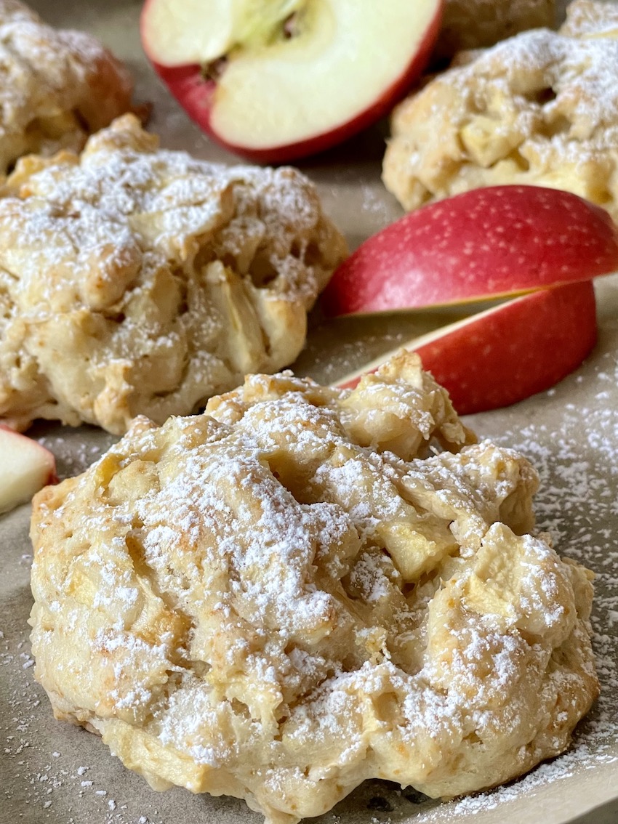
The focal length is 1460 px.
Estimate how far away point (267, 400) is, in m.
0.277
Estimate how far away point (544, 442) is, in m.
0.315
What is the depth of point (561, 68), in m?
0.365
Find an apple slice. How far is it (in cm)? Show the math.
Position in the image: (507, 348)
Endpoints: (339, 385), (594, 318)
Size in the image = sqrt((594 - 339)^2 + (385 - 318)^2) = 264 px
Actual size ≈ 5.8 cm
Distance from the camera = focal length * actual size / size in the image = 1460 * 5.8 / 264 = 32.1 cm
